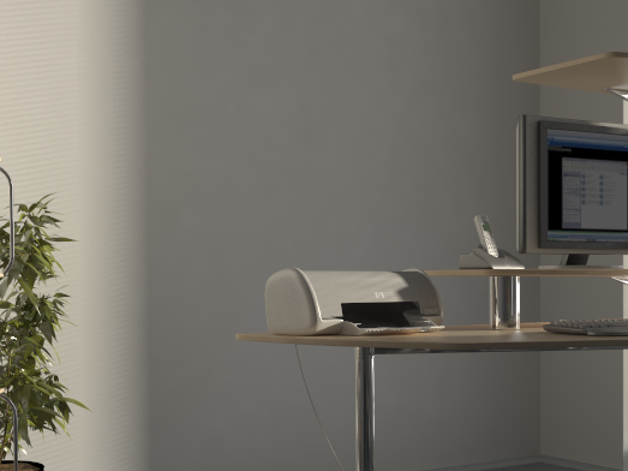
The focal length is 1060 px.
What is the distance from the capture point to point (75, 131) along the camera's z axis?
3.89 m

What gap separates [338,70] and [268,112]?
14.9 inches

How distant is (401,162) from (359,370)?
2.29 m

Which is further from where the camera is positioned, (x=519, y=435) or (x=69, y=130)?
(x=519, y=435)

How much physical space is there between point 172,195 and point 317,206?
63 cm

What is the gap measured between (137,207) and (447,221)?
4.67 feet

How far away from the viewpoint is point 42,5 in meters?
3.86

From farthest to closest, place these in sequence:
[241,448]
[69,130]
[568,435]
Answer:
[568,435] > [241,448] > [69,130]

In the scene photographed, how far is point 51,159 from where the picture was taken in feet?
12.6

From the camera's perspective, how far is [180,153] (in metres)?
4.09

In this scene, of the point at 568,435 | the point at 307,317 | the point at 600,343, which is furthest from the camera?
the point at 568,435

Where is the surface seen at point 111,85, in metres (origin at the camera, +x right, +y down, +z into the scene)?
(-0.72, -0.53, 3.97)

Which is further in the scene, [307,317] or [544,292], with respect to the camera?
[544,292]

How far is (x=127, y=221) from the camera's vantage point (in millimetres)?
3971

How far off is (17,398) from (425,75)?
2.34 m

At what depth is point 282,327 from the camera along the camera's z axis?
101 inches

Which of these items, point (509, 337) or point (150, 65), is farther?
point (150, 65)

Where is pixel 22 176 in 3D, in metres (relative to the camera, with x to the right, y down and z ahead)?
(-0.99, -0.20, 3.79)

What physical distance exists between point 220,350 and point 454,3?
188cm

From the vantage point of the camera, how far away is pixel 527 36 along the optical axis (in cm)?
499

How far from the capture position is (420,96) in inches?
184

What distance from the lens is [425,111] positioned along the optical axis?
467 cm

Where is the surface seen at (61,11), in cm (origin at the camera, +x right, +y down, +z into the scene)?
(-87, -77, 389)
